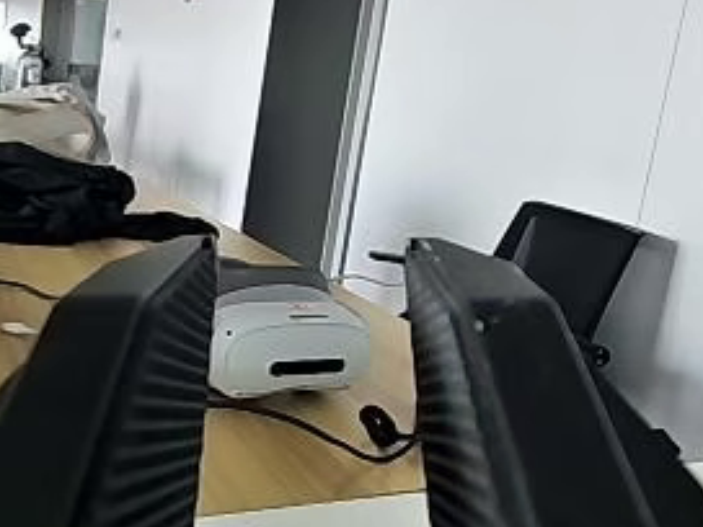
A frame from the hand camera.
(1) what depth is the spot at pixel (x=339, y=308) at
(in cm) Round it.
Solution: about 72 cm
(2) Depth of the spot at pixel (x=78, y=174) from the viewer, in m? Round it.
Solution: about 1.33 m
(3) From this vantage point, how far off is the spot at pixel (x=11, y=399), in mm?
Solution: about 65 mm
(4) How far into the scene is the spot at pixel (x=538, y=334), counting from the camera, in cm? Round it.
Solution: about 7 cm
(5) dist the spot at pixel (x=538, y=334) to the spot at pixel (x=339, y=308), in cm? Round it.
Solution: about 65 cm
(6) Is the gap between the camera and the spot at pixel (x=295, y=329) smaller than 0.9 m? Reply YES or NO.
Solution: YES
